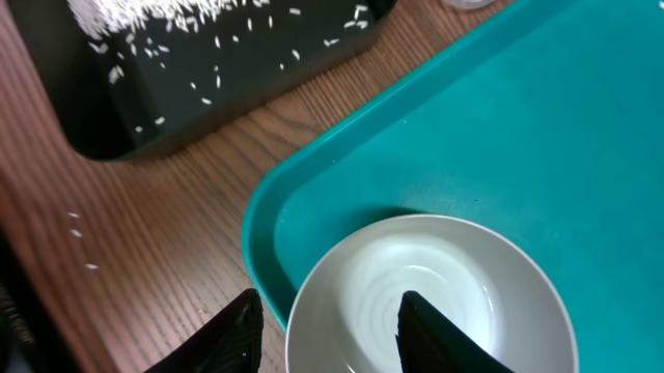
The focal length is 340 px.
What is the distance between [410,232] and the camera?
176 millimetres

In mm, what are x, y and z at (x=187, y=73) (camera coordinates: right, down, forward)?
(-88, -70, 209)

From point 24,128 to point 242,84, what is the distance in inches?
5.88

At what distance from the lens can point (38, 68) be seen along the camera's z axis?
177 millimetres

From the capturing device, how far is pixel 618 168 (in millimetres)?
184

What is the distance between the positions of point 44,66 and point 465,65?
0.233 metres

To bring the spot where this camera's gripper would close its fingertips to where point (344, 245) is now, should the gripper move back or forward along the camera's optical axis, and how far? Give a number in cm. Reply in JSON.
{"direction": "forward", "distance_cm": 6.5}

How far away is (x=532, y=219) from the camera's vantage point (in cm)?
18.6

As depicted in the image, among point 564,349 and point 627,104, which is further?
point 627,104

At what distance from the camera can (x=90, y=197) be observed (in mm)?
211

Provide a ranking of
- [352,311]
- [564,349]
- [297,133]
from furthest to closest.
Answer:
[297,133]
[352,311]
[564,349]

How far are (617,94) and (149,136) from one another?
0.273 meters

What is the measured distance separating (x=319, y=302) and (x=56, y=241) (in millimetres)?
175

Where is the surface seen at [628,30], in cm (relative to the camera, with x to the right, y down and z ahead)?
(16.8, -8.7, 18.7)

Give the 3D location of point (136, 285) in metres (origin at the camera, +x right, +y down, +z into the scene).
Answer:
(-0.118, 0.062, 0.205)

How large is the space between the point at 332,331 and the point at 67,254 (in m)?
0.173

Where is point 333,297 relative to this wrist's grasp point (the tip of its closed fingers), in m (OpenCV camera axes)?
(0.003, 0.024, 0.081)

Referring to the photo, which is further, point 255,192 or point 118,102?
point 118,102

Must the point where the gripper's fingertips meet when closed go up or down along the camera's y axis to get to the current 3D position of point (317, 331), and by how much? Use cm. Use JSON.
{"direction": "down", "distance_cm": 3.7}

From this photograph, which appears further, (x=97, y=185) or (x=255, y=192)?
(x=97, y=185)

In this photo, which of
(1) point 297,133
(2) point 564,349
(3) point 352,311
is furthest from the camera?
(1) point 297,133

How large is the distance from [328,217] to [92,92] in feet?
0.531

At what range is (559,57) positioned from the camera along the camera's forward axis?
190mm

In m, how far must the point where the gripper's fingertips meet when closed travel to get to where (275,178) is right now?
0.100

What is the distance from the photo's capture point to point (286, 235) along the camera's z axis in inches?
7.75

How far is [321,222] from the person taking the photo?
19.6 centimetres

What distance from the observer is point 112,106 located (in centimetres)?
20.8
